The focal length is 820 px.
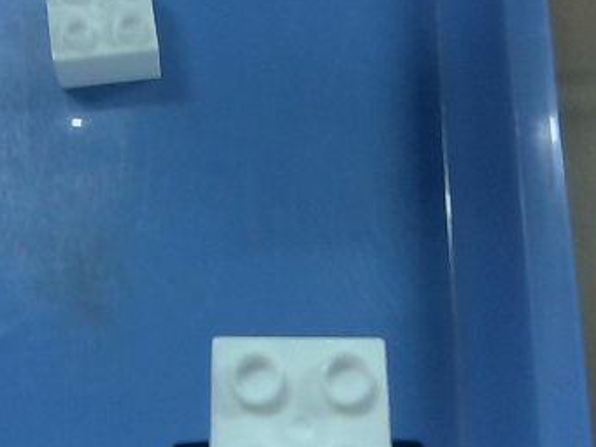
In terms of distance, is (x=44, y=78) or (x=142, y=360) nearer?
(x=142, y=360)

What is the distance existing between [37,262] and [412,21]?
0.146 metres

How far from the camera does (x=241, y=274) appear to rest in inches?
9.61

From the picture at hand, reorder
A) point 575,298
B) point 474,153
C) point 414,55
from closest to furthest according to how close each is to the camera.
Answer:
point 575,298 < point 474,153 < point 414,55

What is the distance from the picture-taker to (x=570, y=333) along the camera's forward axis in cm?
22.1

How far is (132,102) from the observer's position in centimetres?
25.5

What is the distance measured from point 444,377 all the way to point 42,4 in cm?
17.3

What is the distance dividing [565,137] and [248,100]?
0.104 meters

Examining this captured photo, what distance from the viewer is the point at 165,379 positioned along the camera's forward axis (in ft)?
0.762

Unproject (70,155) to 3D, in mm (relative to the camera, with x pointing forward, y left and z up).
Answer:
(248, 70, 21)

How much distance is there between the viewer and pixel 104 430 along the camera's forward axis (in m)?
0.226

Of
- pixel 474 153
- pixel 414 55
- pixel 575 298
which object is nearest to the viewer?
pixel 575 298

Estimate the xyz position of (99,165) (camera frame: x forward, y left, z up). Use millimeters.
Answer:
(248, 61, 18)

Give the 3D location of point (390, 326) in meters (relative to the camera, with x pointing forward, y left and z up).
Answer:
(0.245, -0.027, -0.031)

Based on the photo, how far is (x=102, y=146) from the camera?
0.819 feet

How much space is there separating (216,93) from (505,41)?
0.090 meters

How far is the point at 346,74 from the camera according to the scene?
268 mm

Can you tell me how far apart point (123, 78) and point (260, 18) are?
2.00 inches

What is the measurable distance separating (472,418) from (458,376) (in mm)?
13

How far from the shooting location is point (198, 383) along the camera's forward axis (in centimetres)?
23.3

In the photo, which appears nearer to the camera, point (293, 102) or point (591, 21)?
point (293, 102)

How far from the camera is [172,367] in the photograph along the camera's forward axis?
9.20 inches
